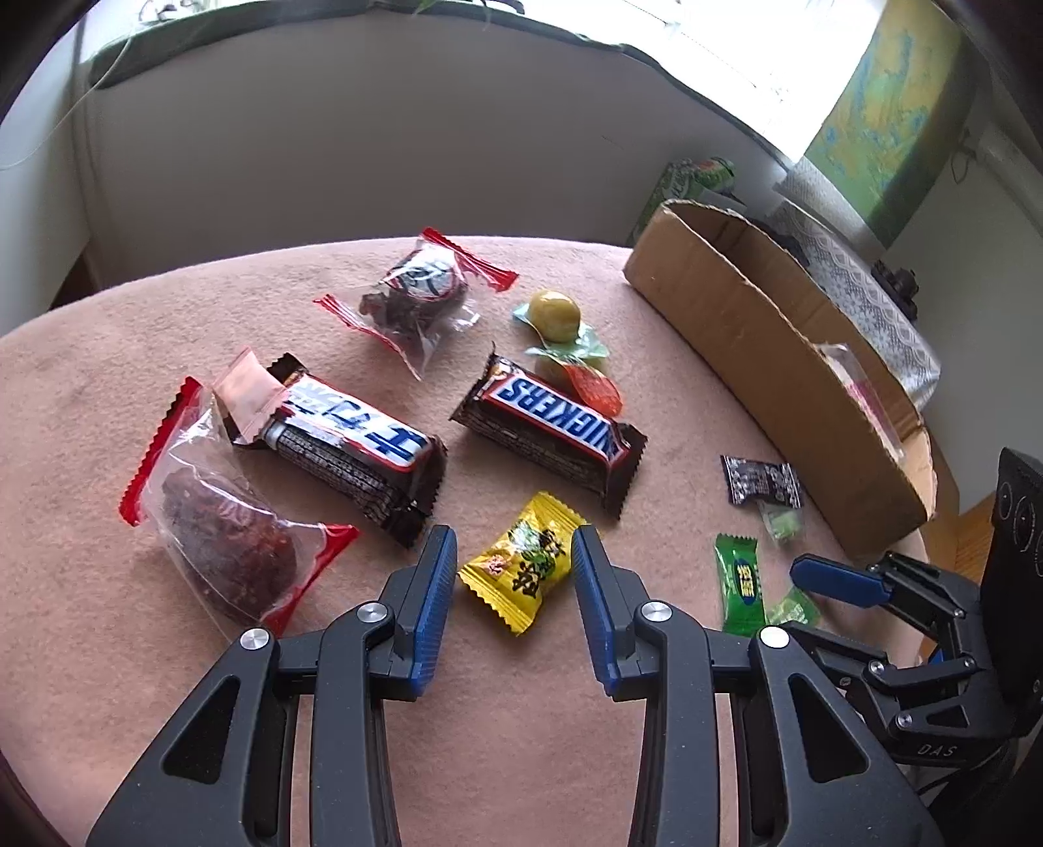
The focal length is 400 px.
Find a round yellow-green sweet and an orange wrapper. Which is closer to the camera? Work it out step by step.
Round yellow-green sweet: at (555, 316), depth: about 18.9 cm
Orange wrapper: at (593, 387), depth: about 15.8 cm
Compare the depths: 15.8 < 18.9
Answer: orange wrapper
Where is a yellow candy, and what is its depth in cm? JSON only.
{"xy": [525, 563], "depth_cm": 12.3}
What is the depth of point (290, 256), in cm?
18.1
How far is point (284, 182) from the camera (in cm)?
44.9
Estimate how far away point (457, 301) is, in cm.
16.7
